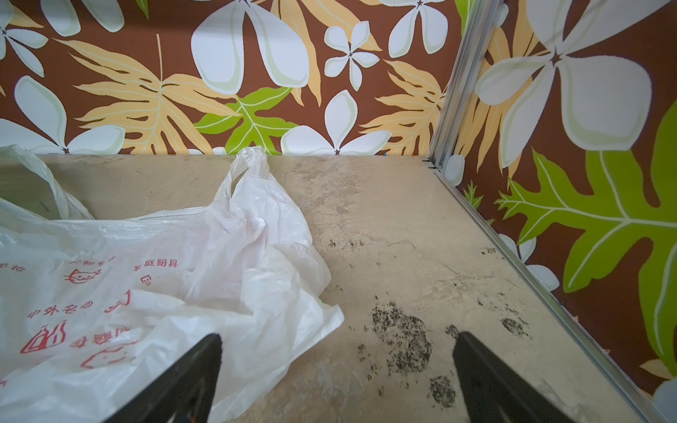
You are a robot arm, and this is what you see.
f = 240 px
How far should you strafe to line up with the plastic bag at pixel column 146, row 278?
149 mm to the left

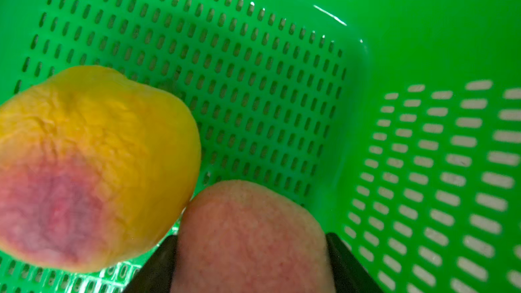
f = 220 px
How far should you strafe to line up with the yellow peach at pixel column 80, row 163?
46 mm to the left

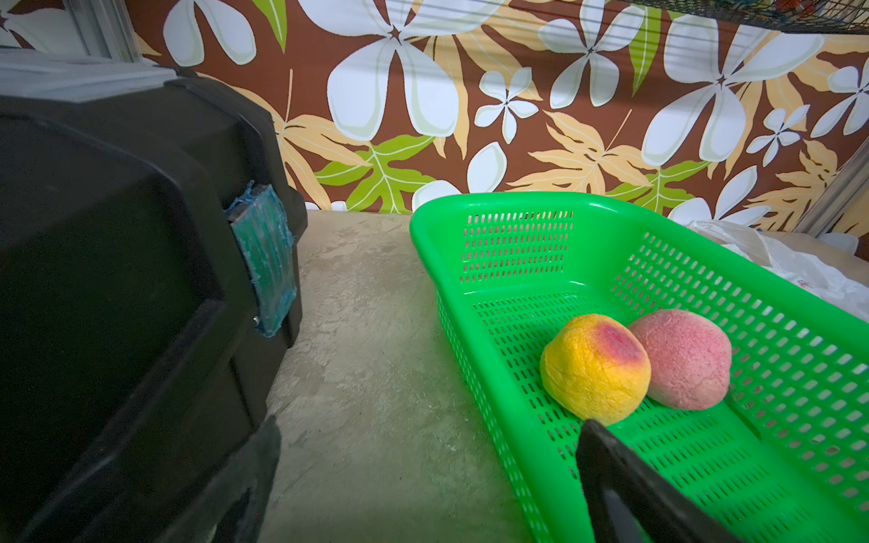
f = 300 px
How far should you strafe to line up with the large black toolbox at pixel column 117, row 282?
92 mm to the left

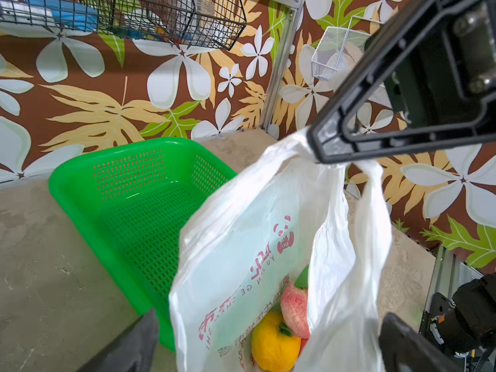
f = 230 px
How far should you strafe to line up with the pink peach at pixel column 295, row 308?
30 mm to the right

